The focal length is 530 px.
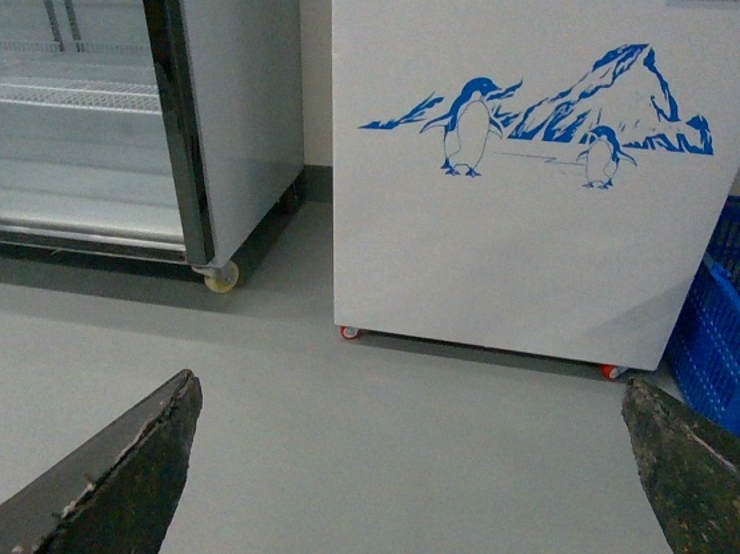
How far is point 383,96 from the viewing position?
66.9 centimetres

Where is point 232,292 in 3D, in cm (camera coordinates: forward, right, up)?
(102.2, -26.4, -3.0)

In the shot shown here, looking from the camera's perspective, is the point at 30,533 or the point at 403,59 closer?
the point at 30,533

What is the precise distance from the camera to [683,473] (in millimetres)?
82

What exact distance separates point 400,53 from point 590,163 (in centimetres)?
26.9

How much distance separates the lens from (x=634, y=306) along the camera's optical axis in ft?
2.480

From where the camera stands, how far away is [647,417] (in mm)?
92

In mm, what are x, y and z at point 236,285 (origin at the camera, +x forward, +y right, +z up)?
(1039, -261, -17)

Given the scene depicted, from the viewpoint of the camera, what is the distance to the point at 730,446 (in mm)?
78

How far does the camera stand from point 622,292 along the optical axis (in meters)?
0.747

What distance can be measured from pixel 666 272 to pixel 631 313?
0.076 m

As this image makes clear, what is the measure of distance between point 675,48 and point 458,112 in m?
0.242

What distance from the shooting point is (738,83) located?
0.587 meters

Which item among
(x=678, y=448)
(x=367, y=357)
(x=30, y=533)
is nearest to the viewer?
(x=30, y=533)

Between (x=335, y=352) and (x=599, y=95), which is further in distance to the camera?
(x=335, y=352)

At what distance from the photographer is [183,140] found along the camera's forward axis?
769 mm

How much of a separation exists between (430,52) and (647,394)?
2.003 ft

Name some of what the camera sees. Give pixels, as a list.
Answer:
- fridge (524, 261)
